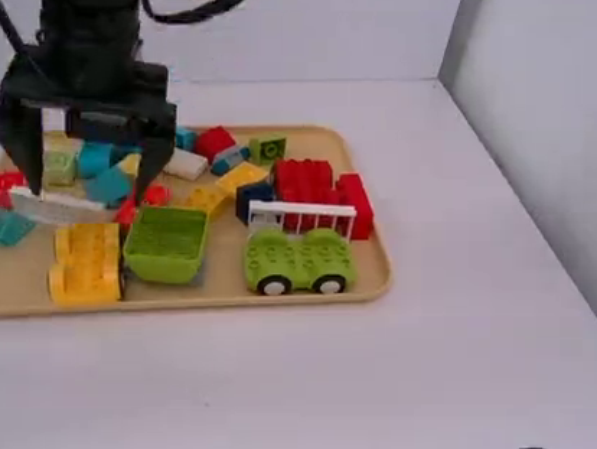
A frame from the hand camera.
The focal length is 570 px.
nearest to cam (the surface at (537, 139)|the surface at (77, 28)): The surface at (77, 28)
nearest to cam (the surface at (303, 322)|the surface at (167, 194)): The surface at (303, 322)
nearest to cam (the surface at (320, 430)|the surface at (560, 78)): The surface at (320, 430)
